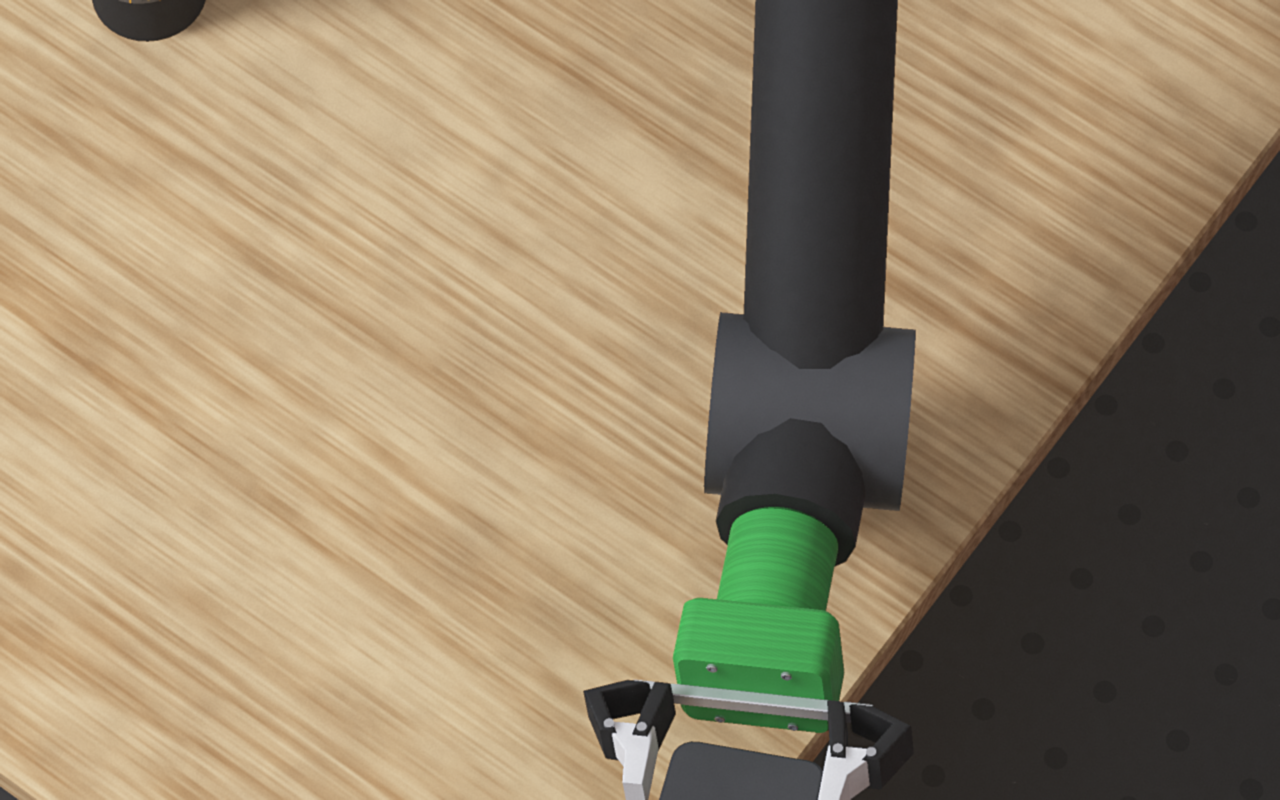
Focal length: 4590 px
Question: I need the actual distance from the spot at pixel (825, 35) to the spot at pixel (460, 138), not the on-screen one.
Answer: 1.0 feet

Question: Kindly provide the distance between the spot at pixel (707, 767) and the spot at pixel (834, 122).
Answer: 1.0 feet

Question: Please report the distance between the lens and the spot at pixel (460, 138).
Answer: 7.7 feet

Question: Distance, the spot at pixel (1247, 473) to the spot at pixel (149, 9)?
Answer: 3.0 feet

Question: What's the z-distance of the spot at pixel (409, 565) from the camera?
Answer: 7.3 feet

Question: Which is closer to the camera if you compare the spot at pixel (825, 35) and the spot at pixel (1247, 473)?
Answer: The spot at pixel (825, 35)

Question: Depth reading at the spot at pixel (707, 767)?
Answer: 6.8 feet

